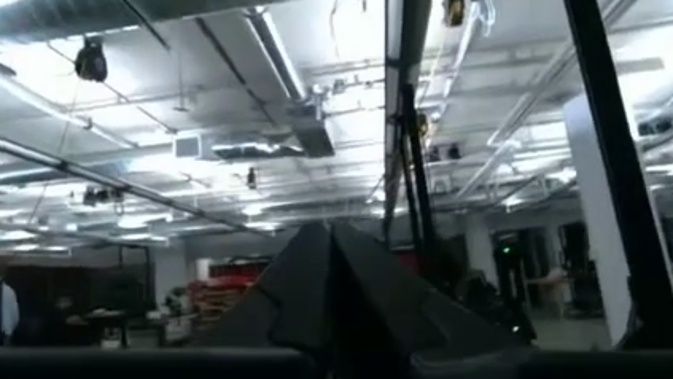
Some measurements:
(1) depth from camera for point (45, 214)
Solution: 441.1 cm.
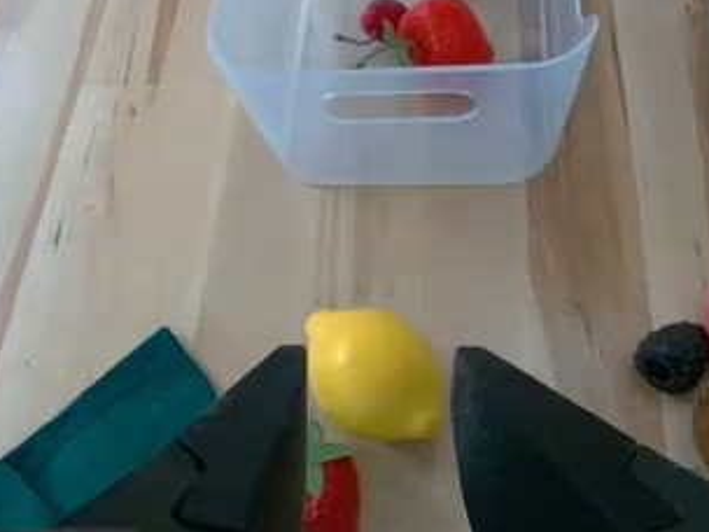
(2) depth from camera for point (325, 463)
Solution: 26.4 cm.
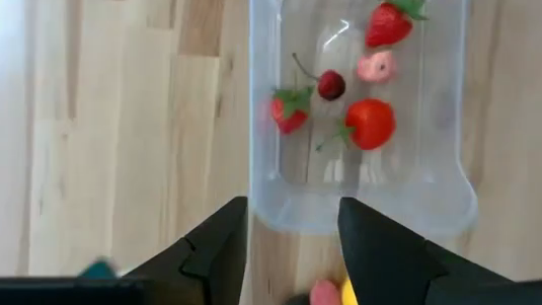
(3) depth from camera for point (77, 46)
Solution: 29.9 cm.
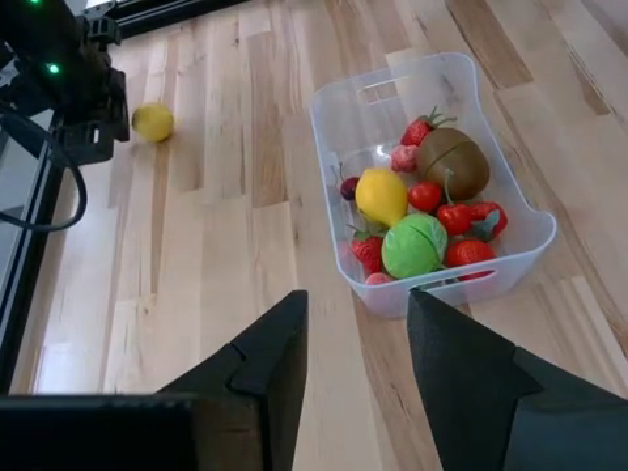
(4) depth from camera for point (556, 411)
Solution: 5.0 cm.
